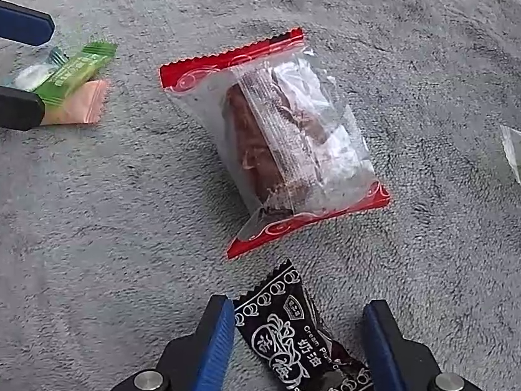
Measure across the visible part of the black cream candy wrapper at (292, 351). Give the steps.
Physical size ~ 2.3 cm
Edges: (268, 369), (325, 328)
Size in the image = sqrt((325 - 268)**2 + (369 - 328)**2) = 70 px
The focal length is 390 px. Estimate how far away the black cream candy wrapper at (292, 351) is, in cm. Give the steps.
Depth = focal length * physical size / size in the image = 390 * 2.3 / 70 = 12.8 cm
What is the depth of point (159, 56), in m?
0.16
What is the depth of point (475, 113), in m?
0.15
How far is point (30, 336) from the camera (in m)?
0.12
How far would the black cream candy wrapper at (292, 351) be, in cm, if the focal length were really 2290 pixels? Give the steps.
Depth = focal length * physical size / size in the image = 2290 * 2.3 / 70 = 75.2 cm
